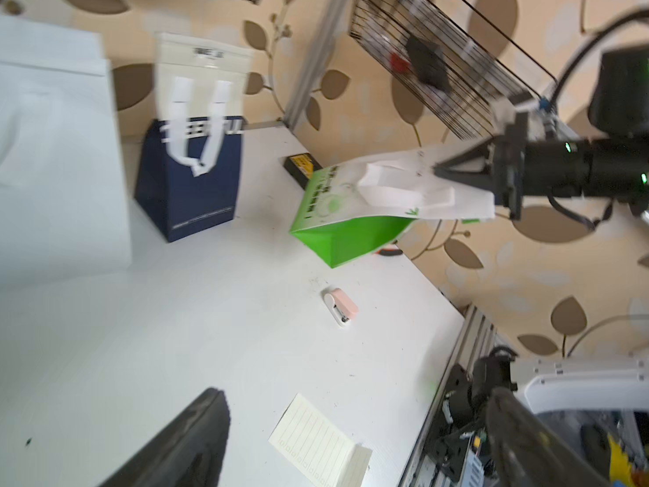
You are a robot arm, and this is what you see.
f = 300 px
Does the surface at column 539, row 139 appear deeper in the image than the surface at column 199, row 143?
No
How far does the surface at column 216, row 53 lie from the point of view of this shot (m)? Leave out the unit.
0.377
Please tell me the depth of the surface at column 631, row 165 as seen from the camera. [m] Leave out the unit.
0.241
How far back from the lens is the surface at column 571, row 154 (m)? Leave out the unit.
0.267
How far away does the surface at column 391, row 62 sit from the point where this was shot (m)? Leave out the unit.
0.552
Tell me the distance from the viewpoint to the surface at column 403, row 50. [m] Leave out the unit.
0.538
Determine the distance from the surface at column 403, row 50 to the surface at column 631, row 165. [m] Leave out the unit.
0.425
